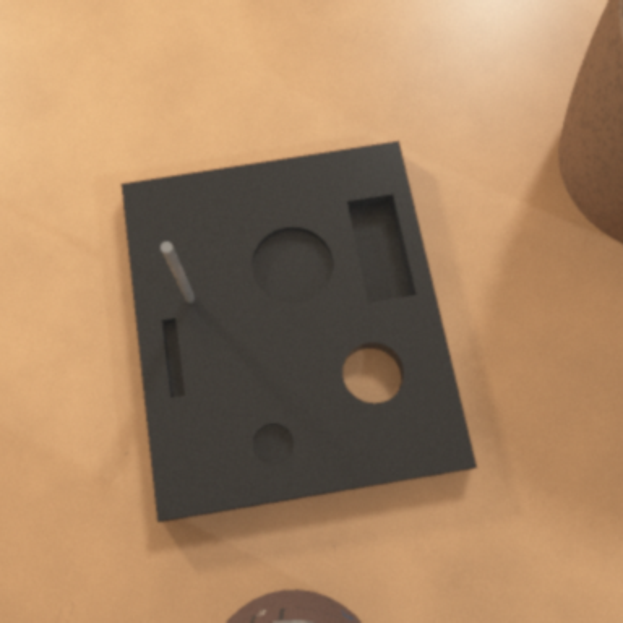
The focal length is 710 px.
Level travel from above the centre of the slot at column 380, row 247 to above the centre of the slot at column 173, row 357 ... 10.7cm
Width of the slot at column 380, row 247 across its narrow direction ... 2.2cm
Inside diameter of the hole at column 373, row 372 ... 2.7cm
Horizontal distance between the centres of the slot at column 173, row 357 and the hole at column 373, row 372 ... 8.9cm
